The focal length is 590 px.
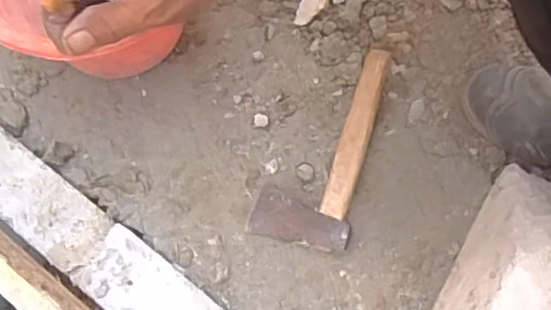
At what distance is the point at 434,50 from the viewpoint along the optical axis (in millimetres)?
696

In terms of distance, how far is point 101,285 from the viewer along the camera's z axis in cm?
59.5

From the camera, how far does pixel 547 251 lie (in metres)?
0.412

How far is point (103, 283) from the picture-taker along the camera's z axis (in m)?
0.596

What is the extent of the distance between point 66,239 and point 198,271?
0.141 metres

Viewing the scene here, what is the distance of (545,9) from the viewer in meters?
0.317

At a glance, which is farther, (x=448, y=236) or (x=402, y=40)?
(x=402, y=40)

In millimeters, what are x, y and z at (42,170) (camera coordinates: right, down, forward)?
(-251, 17, 636)

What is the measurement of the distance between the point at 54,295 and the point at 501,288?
0.380 m

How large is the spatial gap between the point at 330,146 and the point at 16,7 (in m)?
0.372

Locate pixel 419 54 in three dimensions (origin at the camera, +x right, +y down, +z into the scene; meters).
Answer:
(0.171, -0.120, 0.697)

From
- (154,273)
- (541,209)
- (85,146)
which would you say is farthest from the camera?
(85,146)

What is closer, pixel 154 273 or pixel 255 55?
pixel 154 273

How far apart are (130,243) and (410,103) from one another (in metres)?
0.352

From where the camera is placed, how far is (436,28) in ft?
2.295

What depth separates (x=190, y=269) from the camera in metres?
0.610

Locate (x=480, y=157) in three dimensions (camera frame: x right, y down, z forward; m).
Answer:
(0.227, 0.003, 0.652)

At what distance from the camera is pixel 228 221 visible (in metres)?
0.635

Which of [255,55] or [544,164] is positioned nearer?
[544,164]

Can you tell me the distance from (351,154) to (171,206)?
20.1 centimetres

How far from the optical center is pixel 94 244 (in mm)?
611

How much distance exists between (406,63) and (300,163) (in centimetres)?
17.8

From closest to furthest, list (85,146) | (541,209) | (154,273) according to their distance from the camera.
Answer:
1. (541,209)
2. (154,273)
3. (85,146)
